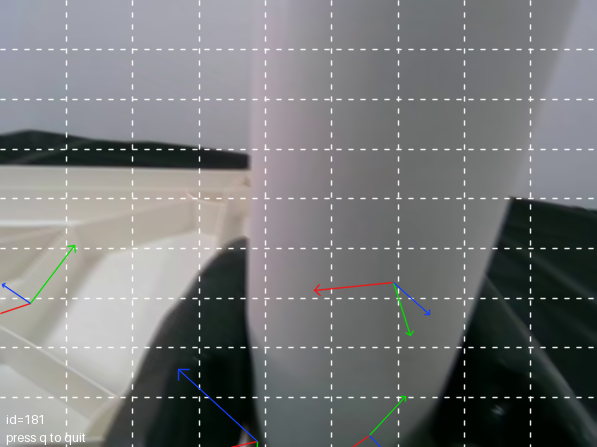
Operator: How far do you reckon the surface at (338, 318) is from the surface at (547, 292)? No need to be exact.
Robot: The distance from the surface at (338, 318) to the surface at (547, 292) is 48 centimeters.
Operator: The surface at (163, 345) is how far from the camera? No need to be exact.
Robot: The depth of the surface at (163, 345) is 6 centimeters.
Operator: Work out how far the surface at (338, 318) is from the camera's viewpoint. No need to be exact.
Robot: The camera depth at the surface at (338, 318) is 5 centimeters.
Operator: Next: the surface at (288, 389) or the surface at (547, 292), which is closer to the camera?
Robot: Of the two, the surface at (288, 389) and the surface at (547, 292), the one nearest the camera is the surface at (288, 389).
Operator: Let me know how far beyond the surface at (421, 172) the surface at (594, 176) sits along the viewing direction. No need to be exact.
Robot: Taking the surface at (421, 172) as the reference, the surface at (594, 176) is farther away by 43 centimeters.
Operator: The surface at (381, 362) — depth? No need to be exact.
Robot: The z-distance from the camera to the surface at (381, 362) is 5 centimeters.
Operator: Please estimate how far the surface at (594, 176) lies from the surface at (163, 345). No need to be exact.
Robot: Going straight from the surface at (594, 176) to the surface at (163, 345) covers 58 centimeters.
